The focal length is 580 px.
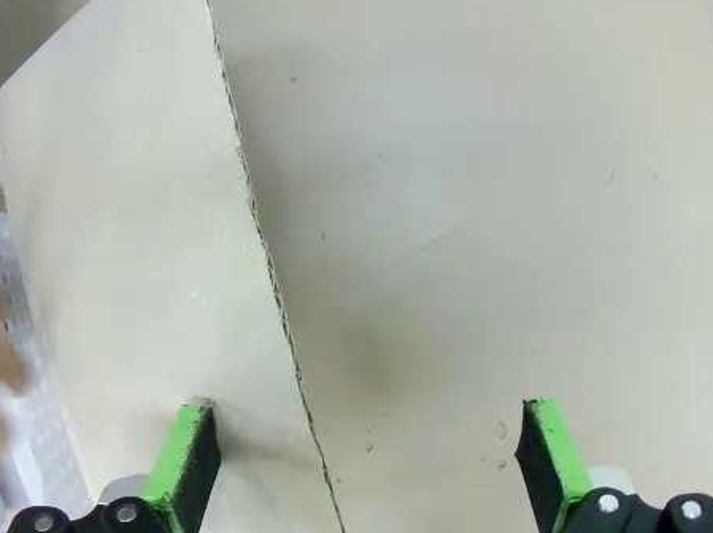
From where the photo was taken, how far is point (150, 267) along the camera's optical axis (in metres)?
0.160

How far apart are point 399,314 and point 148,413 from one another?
0.545 ft

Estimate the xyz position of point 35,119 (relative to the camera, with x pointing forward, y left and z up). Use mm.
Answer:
(183, 118, 53)

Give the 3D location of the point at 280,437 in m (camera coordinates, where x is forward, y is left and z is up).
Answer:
(0.146, 0.020, -0.045)

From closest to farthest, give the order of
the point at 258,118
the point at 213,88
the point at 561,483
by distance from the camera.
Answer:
the point at 561,483
the point at 213,88
the point at 258,118

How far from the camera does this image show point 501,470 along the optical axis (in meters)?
0.322

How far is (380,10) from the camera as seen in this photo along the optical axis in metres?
0.301

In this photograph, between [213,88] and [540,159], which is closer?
[213,88]

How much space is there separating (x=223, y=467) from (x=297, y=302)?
15.2 cm

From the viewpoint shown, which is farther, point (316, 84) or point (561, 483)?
point (316, 84)

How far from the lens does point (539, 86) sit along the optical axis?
0.311 m

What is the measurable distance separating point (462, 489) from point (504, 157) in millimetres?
195

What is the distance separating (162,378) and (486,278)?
200 millimetres

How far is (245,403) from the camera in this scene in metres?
0.150

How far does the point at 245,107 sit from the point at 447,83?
112 mm

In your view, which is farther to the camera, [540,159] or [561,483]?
[540,159]

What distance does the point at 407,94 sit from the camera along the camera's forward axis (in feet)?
1.000

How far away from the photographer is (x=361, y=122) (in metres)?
0.303

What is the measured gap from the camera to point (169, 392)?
165mm

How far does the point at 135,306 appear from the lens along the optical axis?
16.6 centimetres

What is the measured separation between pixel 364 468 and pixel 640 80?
0.290 m

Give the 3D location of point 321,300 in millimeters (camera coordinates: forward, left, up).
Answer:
(306, 19, -18)

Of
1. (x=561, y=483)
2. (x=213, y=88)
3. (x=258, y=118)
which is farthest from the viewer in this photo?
(x=258, y=118)
